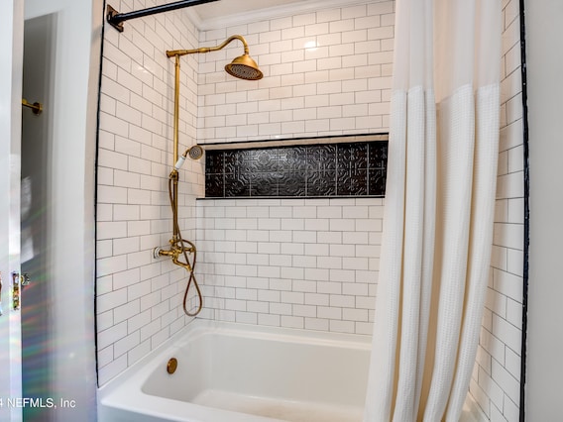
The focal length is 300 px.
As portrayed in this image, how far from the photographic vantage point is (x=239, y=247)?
201cm

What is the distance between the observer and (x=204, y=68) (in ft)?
6.83

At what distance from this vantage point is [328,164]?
1.90 metres

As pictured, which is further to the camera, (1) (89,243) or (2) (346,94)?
(2) (346,94)

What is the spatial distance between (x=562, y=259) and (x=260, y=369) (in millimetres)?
1687

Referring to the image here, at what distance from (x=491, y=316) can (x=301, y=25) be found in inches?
74.2

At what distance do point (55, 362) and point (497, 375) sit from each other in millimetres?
1639

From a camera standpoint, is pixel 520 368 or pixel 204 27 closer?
pixel 520 368

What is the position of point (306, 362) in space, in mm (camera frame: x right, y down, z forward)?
(156, 933, 1832)

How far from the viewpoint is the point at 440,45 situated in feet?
3.39

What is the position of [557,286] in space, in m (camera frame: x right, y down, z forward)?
(0.67, 0.18, 0.72)

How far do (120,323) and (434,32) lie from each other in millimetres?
1756

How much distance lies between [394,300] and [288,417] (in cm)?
123

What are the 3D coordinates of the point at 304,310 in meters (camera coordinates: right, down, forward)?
(0.15, 0.64, 1.90)

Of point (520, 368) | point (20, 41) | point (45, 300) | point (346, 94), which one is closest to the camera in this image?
point (520, 368)

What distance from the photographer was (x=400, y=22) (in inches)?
39.0

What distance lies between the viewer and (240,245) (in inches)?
78.9

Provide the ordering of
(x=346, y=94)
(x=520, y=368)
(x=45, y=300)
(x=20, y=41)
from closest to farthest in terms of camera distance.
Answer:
1. (x=520, y=368)
2. (x=20, y=41)
3. (x=45, y=300)
4. (x=346, y=94)

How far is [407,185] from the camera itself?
37.6 inches

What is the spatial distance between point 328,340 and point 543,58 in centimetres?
167

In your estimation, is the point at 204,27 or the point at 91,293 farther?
the point at 204,27

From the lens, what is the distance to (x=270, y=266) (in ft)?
6.41

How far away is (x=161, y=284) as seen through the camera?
1.68m
